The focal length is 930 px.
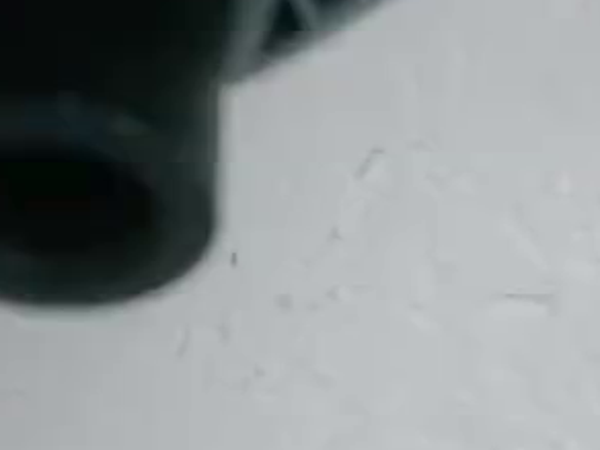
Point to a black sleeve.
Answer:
[54, 136]

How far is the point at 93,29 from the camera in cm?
5.1

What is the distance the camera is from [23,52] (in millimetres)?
50

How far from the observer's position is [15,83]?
0.049 metres

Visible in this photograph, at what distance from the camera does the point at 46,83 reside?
4.9 cm

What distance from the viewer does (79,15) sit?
0.167 ft
